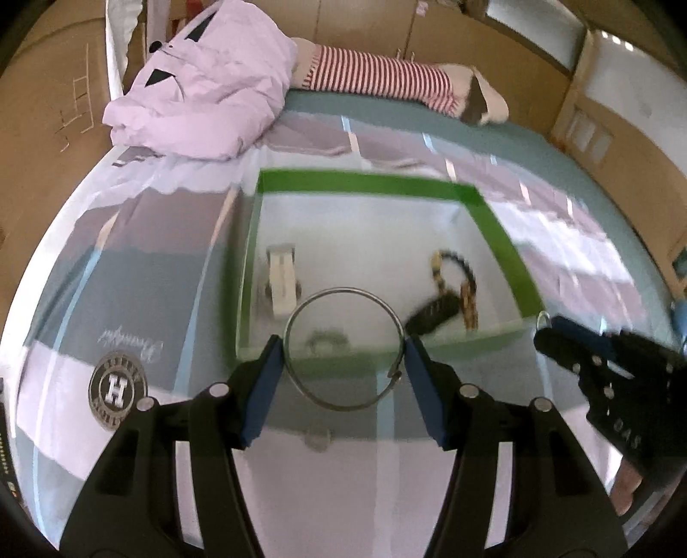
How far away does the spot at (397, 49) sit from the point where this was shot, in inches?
The depth is 31.1 in.

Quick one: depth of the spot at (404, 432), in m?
Looks like 0.193 m.

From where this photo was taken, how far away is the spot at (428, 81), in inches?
Somewhere near 28.4 in.

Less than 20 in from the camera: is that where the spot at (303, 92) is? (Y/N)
N

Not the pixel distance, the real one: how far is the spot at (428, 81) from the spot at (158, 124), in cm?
About 85.6 cm apart.

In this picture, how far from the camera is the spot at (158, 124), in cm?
Around 30.2 cm.

